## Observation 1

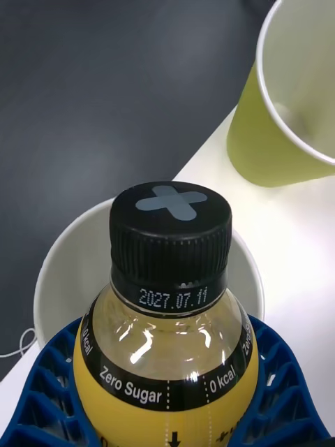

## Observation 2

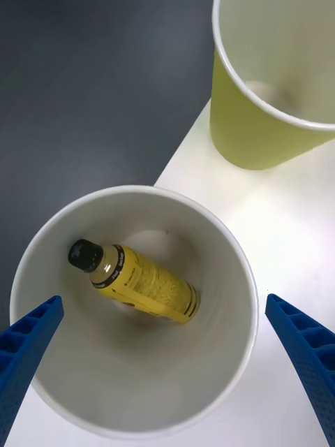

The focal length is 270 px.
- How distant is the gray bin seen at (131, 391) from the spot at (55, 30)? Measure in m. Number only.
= 1.413
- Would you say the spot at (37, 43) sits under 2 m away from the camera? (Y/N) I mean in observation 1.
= Y
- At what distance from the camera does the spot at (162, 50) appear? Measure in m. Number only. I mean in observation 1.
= 1.015
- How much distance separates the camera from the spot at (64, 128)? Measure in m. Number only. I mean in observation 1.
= 1.007
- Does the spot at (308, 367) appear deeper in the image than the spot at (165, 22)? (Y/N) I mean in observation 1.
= N
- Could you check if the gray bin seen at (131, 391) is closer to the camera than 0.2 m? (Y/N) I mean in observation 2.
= N
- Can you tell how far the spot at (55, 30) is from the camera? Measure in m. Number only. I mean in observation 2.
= 1.166
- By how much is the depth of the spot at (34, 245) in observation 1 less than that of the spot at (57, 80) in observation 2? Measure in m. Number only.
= 0.163
